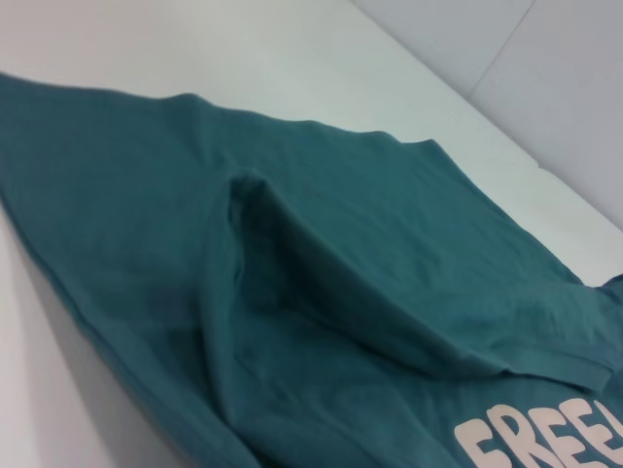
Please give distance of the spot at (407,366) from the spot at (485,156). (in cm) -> Approx. 53.3 cm.
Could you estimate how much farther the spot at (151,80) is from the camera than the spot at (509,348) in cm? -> Approx. 7.7 cm.
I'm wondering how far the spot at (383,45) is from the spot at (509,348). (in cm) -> Approx. 75.9 cm.
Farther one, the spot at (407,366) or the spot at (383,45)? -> The spot at (383,45).
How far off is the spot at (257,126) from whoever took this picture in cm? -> Approx. 53.3 cm.
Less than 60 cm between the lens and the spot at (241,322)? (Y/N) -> Y.
